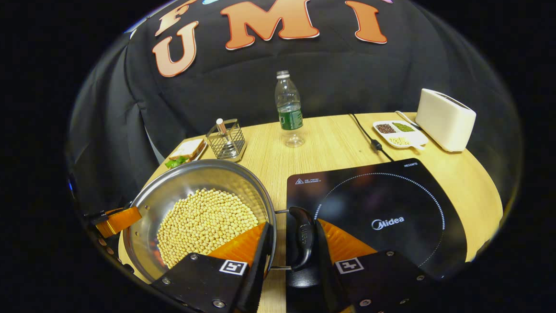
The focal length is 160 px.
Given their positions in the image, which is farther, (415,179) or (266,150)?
(266,150)

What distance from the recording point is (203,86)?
1.783ft

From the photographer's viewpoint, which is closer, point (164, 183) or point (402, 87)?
point (164, 183)

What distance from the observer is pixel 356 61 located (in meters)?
0.450

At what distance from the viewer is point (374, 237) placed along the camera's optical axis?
13.5cm

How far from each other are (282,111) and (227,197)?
10.44 inches

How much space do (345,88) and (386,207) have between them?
57.1 centimetres

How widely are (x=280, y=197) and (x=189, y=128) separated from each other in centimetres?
65.8

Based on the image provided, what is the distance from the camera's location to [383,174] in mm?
217

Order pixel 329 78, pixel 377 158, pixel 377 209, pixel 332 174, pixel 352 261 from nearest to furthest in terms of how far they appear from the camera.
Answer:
pixel 352 261
pixel 377 209
pixel 332 174
pixel 377 158
pixel 329 78

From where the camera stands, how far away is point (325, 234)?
0.358ft

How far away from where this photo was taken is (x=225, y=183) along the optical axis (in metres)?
0.250

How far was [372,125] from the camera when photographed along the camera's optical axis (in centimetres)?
45.3

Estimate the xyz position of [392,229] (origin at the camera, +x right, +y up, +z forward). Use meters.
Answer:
(0.145, -0.108, 0.133)

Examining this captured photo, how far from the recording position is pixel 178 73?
1.597 ft

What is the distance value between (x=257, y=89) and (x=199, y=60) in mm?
320

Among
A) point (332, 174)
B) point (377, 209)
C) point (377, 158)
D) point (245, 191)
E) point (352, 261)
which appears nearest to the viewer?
point (352, 261)

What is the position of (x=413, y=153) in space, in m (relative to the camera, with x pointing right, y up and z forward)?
(0.364, 0.009, 0.294)

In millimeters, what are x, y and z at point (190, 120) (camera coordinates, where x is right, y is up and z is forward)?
(-443, 202, 658)

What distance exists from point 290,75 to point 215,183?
1.731 feet

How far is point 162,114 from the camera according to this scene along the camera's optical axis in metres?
0.556

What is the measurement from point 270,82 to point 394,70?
0.576 meters

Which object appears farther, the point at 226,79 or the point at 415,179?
the point at 226,79
